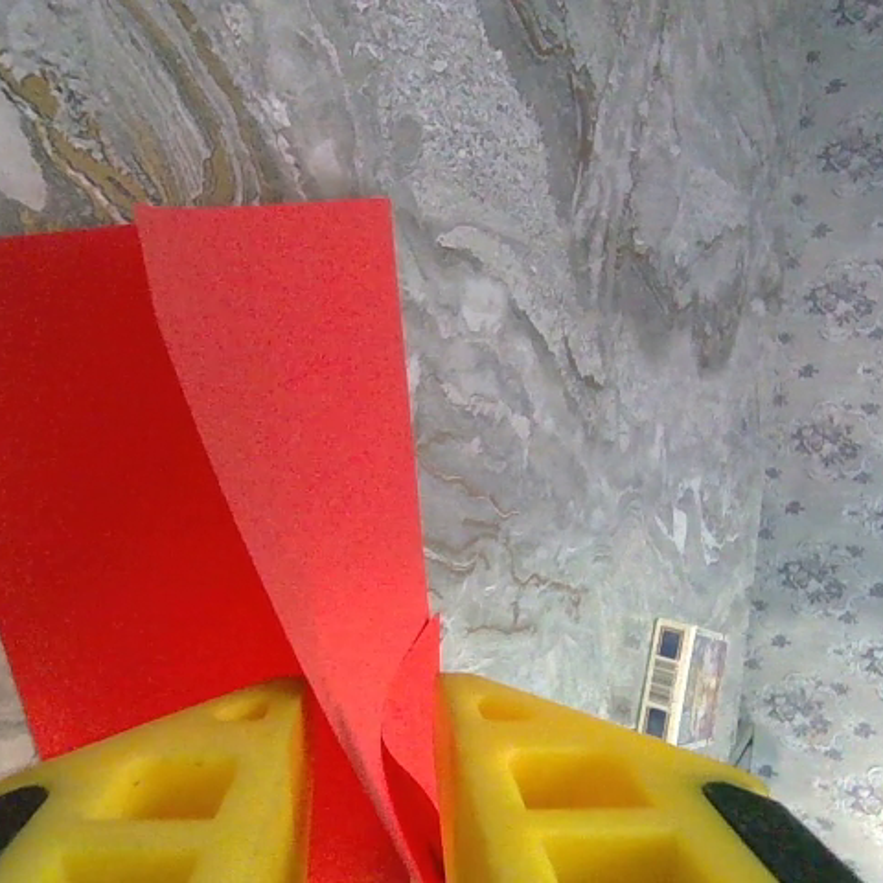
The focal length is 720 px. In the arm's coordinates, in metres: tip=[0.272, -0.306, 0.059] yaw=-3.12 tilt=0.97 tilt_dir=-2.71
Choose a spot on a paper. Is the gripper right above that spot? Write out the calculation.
Paper: at (205, 460)
Spot straight below the gripper: (199, 652)
Error right in the image ≈ 0.004 m
Error up in the image ≈ 0.030 m
Image right, in the arm's axes = (cos(yaw), sin(yaw)) = (cos(-3.12), sin(-3.12)) = (-1.000, -0.022)
Image up, in the arm's axes = (-sin(yaw), cos(yaw)) = (0.022, -1.000)
Move = error right × image right + error up × image up = 0.004 × (-1.000, -0.022) + 0.030 × (0.022, -1.000) = (-0.003, -0.030) m
Target = tip + move = (0.272, -0.306) + (-0.003, -0.030) = (0.269, -0.336) m
Length of the move = √((-0.003)² + (-0.030)²) = 0.030 m
Lined up (within 0.02 m)? 0.030 ≥ 0.02, so no
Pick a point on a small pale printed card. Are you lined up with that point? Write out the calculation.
Small pale printed card: at (683, 676)
Spot straight below the gripper: (199, 652)
Error right in the image ≈ 0.278 m
Error up in the image ≈ -0.101 m
Image right, in the arm's axes = (cos(yaw), sin(yaw)) = (cos(-3.12), sin(-3.12)) = (-1.000, -0.022)
Image up, in the arm's axes = (-sin(yaw), cos(yaw)) = (0.022, -1.000)
Move = error right × image right + error up × image up = 0.278 × (-1.000, -0.022) + (-0.101) × (0.022, -1.000) = (-0.280, 0.095) m
Target = tip + move = (0.272, -0.306) + (-0.280, 0.095) = (-0.008, -0.211) m
Length of the move = √((-0.280)² + 0.095²) = 0.296 m
Lined up (within 0.02 m)? 0.296 ≥ 0.02, so no
